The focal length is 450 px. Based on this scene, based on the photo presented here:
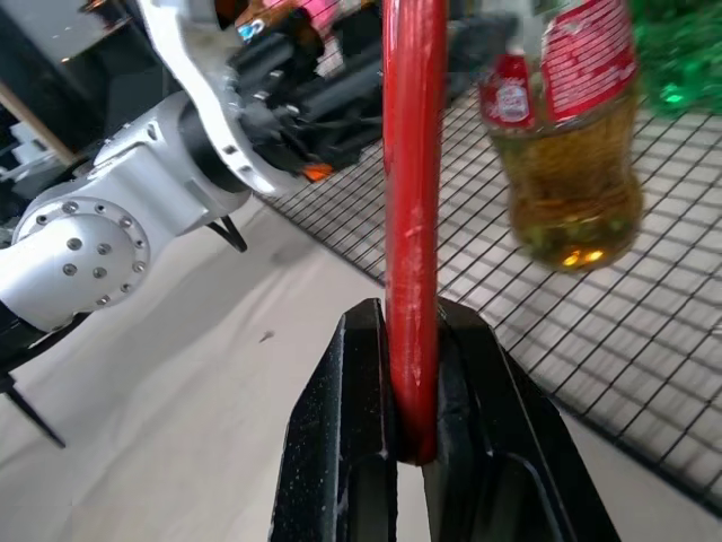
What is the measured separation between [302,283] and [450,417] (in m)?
0.216

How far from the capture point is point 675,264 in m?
0.185

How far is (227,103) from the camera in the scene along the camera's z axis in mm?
177

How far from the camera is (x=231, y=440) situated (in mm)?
216

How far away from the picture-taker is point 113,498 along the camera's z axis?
0.222 metres

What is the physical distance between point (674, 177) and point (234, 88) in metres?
0.210

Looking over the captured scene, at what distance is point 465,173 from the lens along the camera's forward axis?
0.925 feet

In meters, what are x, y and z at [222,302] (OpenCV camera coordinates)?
(-0.090, 0.021, 0.298)

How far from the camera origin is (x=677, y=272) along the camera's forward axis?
18.2 cm

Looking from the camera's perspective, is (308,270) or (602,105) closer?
(602,105)

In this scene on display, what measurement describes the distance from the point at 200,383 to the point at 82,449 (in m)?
0.080

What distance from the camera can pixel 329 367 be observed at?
0.233 feet

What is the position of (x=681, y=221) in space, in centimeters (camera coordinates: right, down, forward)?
(14.6, -2.2, 19.9)

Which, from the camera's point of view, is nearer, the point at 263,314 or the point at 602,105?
the point at 602,105

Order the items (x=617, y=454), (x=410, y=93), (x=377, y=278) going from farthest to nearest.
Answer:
1. (x=377, y=278)
2. (x=617, y=454)
3. (x=410, y=93)

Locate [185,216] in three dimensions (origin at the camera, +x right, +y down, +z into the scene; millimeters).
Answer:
(-86, -27, 222)

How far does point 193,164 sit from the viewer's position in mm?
205

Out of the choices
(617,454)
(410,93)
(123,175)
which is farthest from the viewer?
(123,175)

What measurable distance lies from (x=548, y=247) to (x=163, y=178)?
183 mm

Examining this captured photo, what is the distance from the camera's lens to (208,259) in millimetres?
346

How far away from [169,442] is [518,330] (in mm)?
184

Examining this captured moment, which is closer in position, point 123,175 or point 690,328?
point 690,328

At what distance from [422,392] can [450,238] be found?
190 millimetres
